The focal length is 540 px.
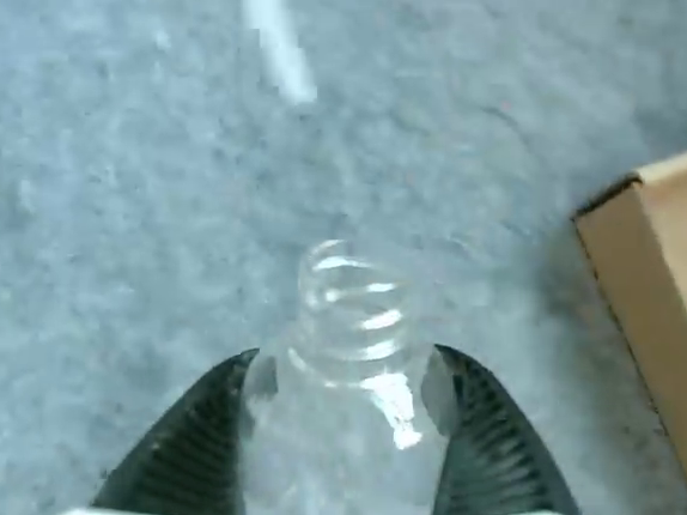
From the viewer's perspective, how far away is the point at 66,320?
0.183 metres

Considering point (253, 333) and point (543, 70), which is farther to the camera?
point (543, 70)

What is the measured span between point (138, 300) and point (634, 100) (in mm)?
214

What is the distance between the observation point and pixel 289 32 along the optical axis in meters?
0.219

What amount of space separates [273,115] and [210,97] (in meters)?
0.025

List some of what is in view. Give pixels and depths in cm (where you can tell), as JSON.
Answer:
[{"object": "box", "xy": [679, 283], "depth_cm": 16.3}, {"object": "clear bottle", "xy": [350, 319]}]

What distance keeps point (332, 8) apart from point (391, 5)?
0.025 meters

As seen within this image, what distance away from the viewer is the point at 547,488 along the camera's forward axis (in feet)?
0.265

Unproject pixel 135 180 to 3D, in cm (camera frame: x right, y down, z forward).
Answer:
(-7.4, -2.8, 19.8)

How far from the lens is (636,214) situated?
0.173m

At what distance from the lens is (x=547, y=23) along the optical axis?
0.761 ft

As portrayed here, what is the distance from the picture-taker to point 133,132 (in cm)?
20.3

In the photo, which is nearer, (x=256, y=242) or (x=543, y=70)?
(x=256, y=242)

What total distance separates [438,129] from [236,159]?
80mm

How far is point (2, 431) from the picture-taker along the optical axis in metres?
0.172

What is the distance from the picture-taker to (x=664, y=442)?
0.190m

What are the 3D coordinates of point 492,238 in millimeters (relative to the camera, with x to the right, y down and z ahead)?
(57, -7, 205)

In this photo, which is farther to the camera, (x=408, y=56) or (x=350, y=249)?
(x=408, y=56)
